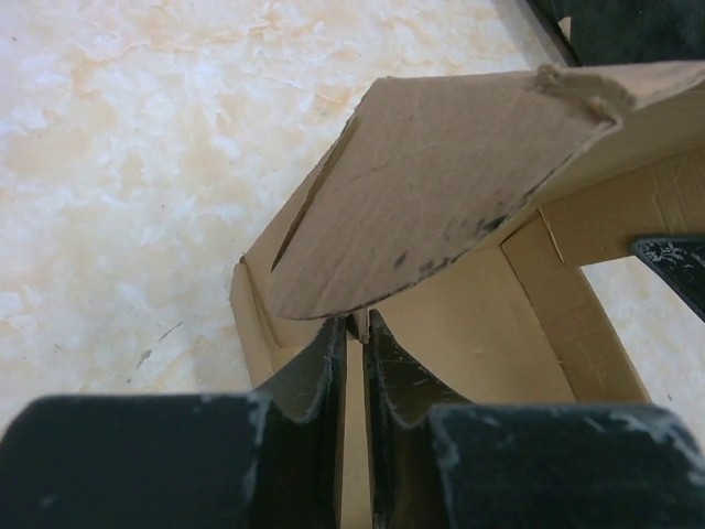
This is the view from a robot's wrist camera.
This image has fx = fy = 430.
Query: Looking at this photo, would you say the surface at <275, 29> is nearer to the camera than the surface at <353, 206>? Reply YES or NO.
Result: NO.
Query: What distance separates the surface at <657, 301> from the camera?
Result: That's 47.4 centimeters.
Query: I'd like the distance from the camera to the surface at <142, 317>.
Result: Roughly 27.7 centimeters.
Query: Work out how far the surface at <666, 359> is from the camera's viewpoint.
Result: Roughly 44.9 centimeters from the viewpoint.
